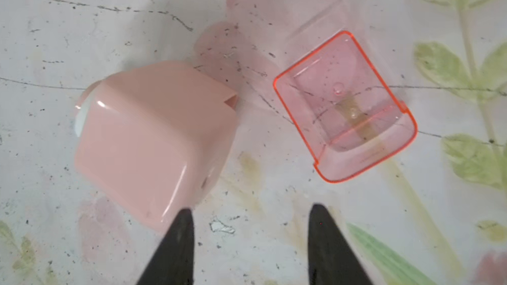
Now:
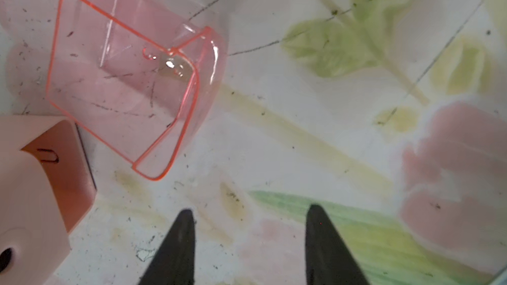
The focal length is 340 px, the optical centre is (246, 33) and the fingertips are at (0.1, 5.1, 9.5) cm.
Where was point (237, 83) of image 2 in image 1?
[391, 145]
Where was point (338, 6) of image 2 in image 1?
[495, 139]
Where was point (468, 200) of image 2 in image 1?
out of view
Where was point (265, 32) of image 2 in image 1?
[435, 125]
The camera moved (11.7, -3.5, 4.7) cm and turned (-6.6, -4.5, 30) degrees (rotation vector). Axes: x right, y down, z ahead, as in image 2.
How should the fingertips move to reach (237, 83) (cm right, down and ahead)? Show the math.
Match in image 1: (391, 145)
Lens distortion: small
With the camera's turn undone = (391, 145) rotated by (6.6, 4.5, -30) degrees = (448, 13)
Shift in x = 448 - 237 = 211 px
Pixels from centre = 448 - 246 = 202 px
Depth = (focal length * move right - pixels from centre * move ahead) / shift = (340 * 11.7 - 202 * 4.7) / 211 = (3978 - 949.4) / 211 = 3028.6 / 211 = 14.4 cm
Right of the camera = (x - centre x) * depth / focal length = (237 - 246) * 14.4 / 340 = -0.4 cm
Down from the camera = (y - centre y) * depth / focal length = (83 - 33) * 14.4 / 340 = 2.1 cm
From the fingertips = (right, down, depth) - fingertips = (-0.4, 2.1, 14.4) - (0.1, 5.1, 9.5) = (-0.5, -3.0, 4.9) cm
If I closed now, would that point be between the fingertips? no
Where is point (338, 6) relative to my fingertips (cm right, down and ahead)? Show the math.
Match in image 1: (495, 139)
Lens distortion: small
With the camera's turn undone = (495, 139) rotated by (6.6, 4.5, -30) degrees = (547, -48)
Shift in x = 547 - 338 = 209 px
Pixels from centre = 547 - 246 = 301 px
Depth = (focal length * move right - pixels from centre * move ahead) / shift = (340 * 11.7 - 301 * 4.7) / 209 = (3978 - 1414.7) / 209 = 2563.3 / 209 = 12.3 cm
Right of the camera = (x - centre x) * depth / focal length = (338 - 246) * 12.3 / 340 = 3.3 cm
Down from the camera = (y - centre y) * depth / focal length = (6 - 33) * 12.3 / 340 = -1.0 cm
From the fingertips = (right, down, depth) - fingertips = (3.3, -1.0, 12.3) - (0.1, 5.1, 9.5) = (3.2, -6.1, 2.8) cm
If I closed now, would that point be between the fingertips? no
